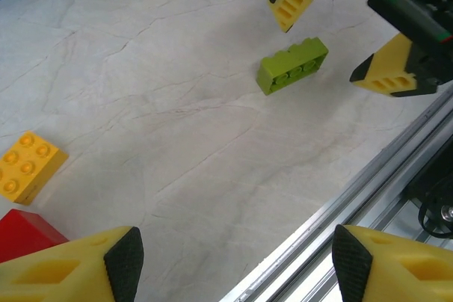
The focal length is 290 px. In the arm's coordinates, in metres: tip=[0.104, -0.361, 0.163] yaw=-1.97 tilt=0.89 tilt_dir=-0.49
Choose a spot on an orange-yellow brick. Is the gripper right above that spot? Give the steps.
Orange-yellow brick: at (24, 165)
Spot straight below the gripper: (215, 256)
Error right in the image ≈ -0.146 m
Error up in the image ≈ 0.062 m
Image right, in the arm's axes = (cos(yaw), sin(yaw)) = (cos(-1.97), sin(-1.97)) = (-0.389, -0.921)
Image up, in the arm's axes = (-sin(yaw), cos(yaw)) = (0.921, -0.389)
Move = error right × image right + error up × image up = -0.146 × (-0.389, -0.921) + 0.062 × (0.921, -0.389) = (0.114, 0.110) m
Target = tip + move = (0.104, -0.361) + (0.114, 0.110) = (0.218, -0.251) m
Distance to move = √(0.114² + 0.110²) = 0.158 m
Lined up (within 0.02 m)? 0.158 ≥ 0.02, so no
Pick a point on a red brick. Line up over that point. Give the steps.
Red brick: at (22, 231)
Spot straight below the gripper: (215, 256)
Error right in the image ≈ -0.130 m
Error up in the image ≈ 0.014 m
Image right, in the arm's axes = (cos(yaw), sin(yaw)) = (cos(-1.97), sin(-1.97)) = (-0.389, -0.921)
Image up, in the arm's axes = (-sin(yaw), cos(yaw)) = (0.921, -0.389)
Move = error right × image right + error up × image up = -0.130 × (-0.389, -0.921) + 0.014 × (0.921, -0.389) = (0.063, 0.114) m
Target = tip + move = (0.104, -0.361) + (0.063, 0.114) = (0.167, -0.247) m
Distance to move = √(0.063² + 0.114²) = 0.130 m
Lined up before moving (within 0.02 m)? 0.130 ≥ 0.02, so no
